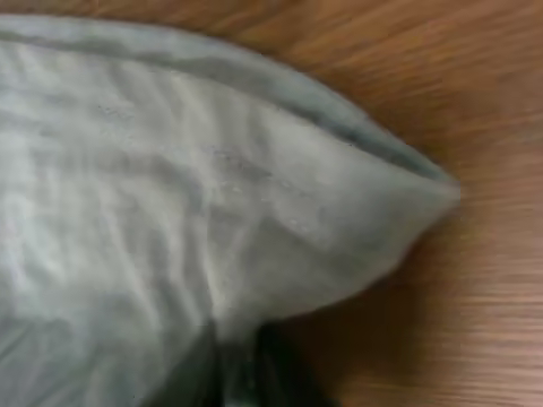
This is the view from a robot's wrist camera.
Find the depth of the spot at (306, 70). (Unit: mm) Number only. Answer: 82
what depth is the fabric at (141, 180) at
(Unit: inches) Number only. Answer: 4.0
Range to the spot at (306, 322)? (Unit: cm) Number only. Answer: 9.3
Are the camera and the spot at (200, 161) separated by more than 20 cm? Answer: No.
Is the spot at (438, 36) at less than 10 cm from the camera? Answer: Yes.
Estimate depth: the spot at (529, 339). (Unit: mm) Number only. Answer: 75
